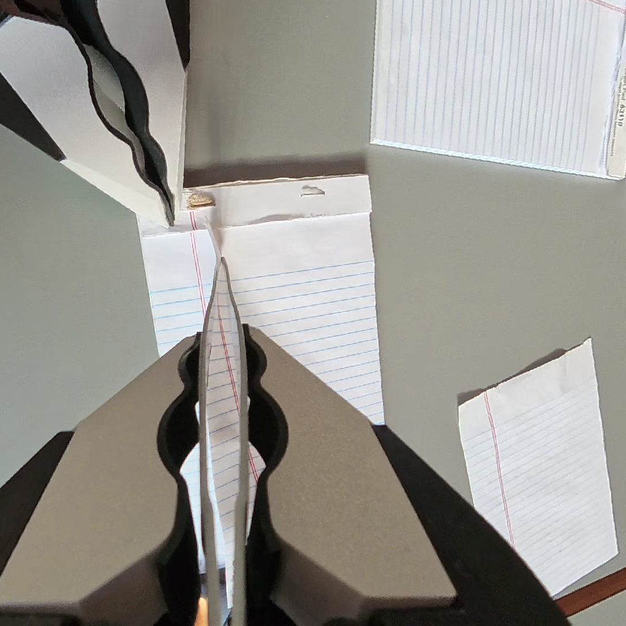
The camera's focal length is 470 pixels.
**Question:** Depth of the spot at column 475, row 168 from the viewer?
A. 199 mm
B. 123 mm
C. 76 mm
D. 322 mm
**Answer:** D

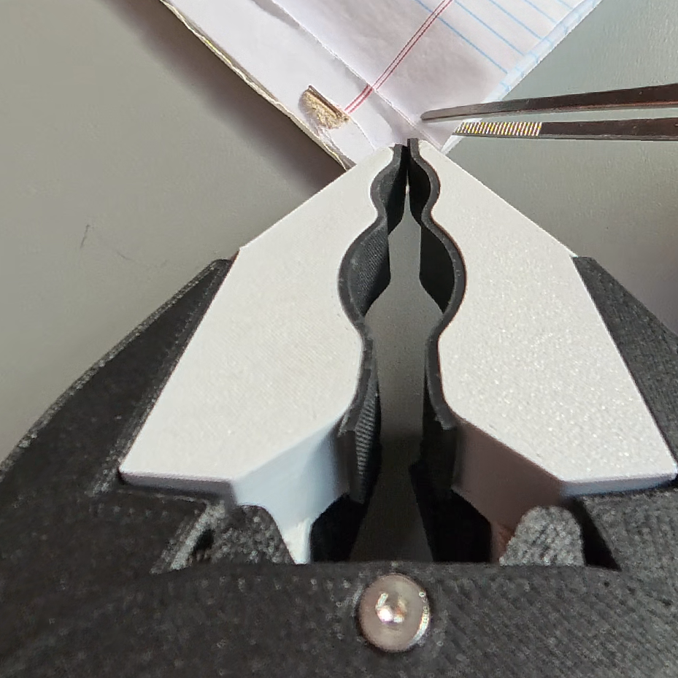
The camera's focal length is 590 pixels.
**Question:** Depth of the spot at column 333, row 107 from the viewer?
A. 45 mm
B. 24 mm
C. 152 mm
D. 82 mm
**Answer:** C

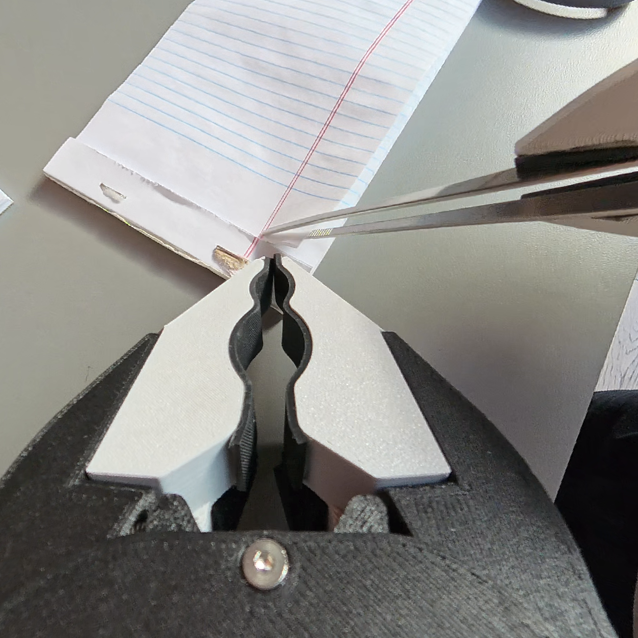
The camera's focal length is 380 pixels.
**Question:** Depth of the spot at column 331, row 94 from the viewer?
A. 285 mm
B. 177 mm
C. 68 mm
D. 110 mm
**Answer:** B

